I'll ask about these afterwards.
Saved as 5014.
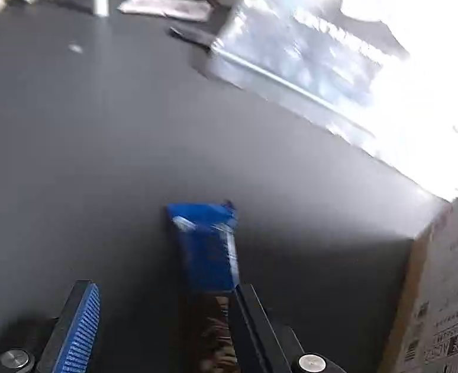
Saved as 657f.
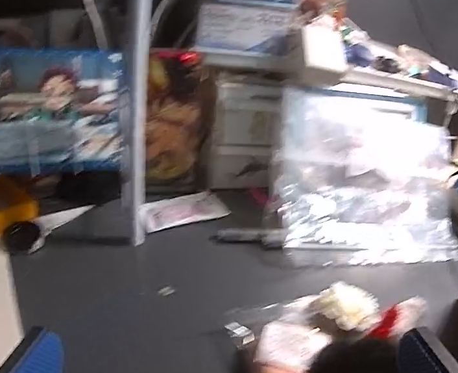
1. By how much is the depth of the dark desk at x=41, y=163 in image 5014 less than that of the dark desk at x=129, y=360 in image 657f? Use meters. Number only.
0.066
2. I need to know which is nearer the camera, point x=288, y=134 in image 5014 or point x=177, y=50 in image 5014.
point x=288, y=134 in image 5014
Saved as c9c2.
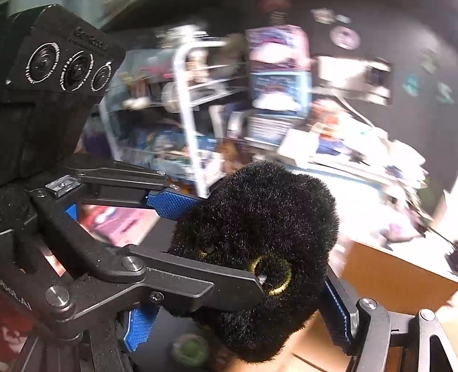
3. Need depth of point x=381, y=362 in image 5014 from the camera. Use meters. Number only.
0.152
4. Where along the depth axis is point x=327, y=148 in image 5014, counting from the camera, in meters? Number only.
0.237
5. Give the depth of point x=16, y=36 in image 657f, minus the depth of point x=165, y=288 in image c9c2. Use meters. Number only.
0.244
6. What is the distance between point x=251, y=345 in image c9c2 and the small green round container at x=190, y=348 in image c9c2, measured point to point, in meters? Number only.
0.230
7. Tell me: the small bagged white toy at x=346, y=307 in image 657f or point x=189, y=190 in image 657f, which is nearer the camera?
small bagged white toy at x=346, y=307 in image 657f
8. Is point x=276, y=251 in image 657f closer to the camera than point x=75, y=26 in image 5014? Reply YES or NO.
NO
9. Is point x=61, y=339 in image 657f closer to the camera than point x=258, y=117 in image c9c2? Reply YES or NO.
YES
